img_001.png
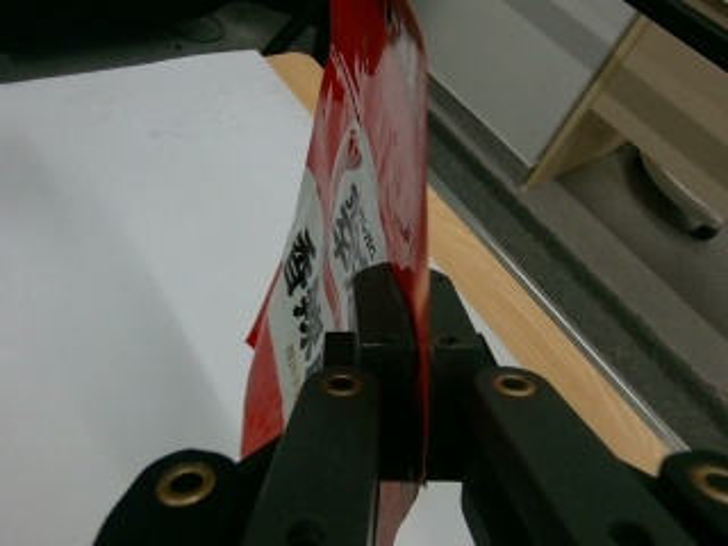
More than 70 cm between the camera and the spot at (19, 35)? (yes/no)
Yes

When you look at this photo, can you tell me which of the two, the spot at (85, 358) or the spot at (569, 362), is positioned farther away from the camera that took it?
spot at (569, 362)

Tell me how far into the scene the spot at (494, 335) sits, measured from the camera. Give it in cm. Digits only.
47.0

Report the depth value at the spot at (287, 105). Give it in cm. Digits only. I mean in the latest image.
59.3

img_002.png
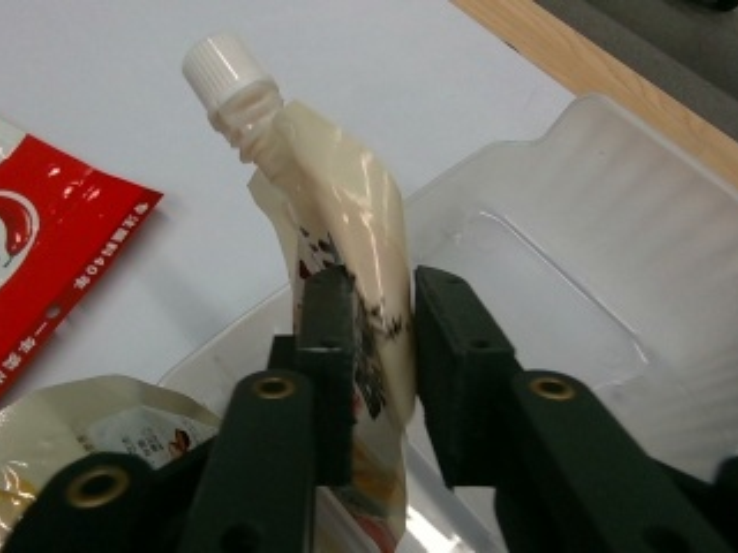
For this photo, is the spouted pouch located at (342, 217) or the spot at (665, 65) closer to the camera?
spouted pouch located at (342, 217)

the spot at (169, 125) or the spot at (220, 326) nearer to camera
spot at (220, 326)

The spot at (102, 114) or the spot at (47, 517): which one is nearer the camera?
spot at (47, 517)

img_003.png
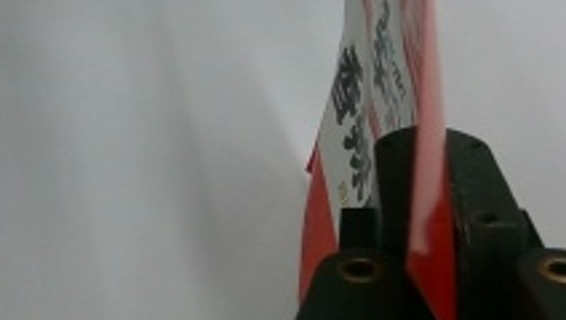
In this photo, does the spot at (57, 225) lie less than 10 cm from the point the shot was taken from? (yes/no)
No

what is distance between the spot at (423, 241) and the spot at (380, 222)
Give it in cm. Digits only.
0.9

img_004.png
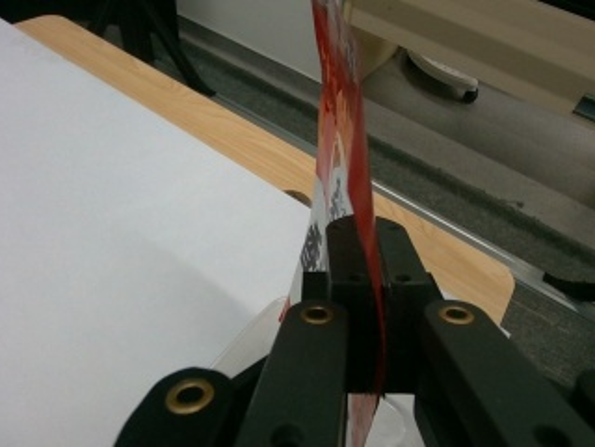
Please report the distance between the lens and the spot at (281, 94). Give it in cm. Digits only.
165.9

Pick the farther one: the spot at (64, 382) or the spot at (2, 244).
spot at (2, 244)

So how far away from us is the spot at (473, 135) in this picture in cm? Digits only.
157.2

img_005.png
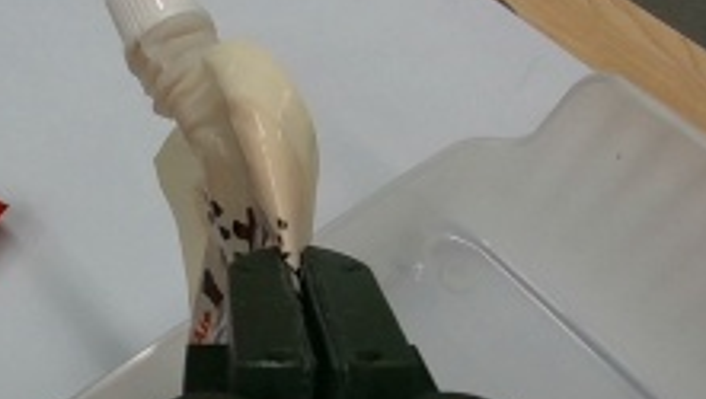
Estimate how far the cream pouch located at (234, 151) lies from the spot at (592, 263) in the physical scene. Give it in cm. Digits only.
17.1

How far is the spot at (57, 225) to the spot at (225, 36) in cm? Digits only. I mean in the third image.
13.8

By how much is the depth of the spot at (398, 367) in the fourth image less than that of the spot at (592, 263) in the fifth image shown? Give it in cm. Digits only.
18.5

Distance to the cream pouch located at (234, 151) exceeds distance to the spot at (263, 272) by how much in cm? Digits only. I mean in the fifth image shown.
2.9

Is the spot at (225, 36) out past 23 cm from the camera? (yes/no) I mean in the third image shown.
Yes

